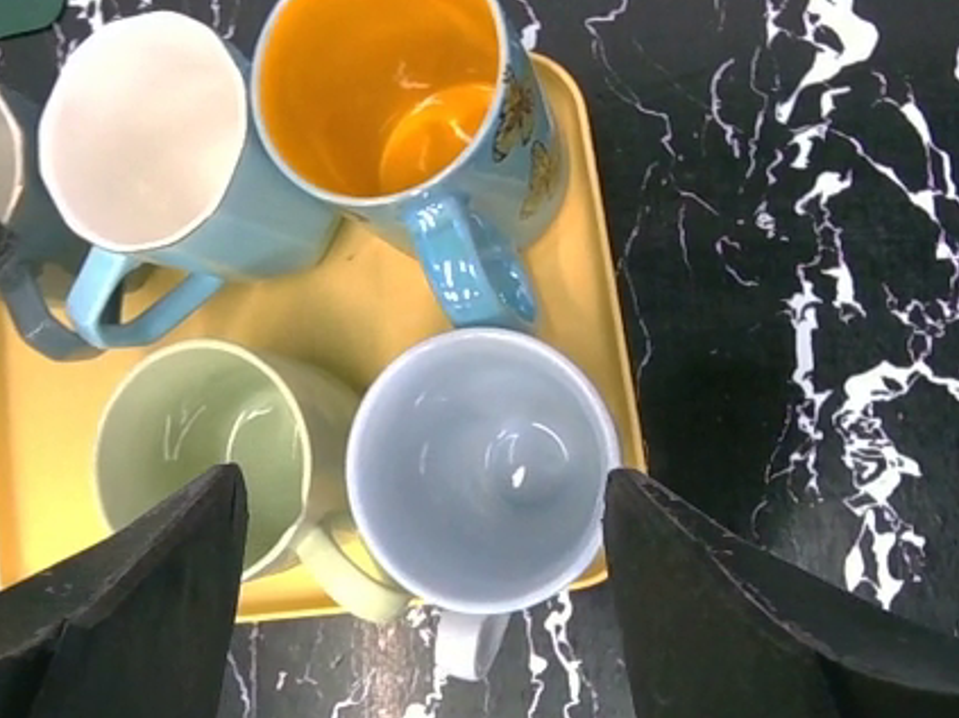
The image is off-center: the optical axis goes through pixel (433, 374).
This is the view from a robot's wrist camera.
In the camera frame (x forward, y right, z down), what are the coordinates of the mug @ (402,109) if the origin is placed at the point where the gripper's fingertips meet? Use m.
(0.220, -0.011, -0.129)
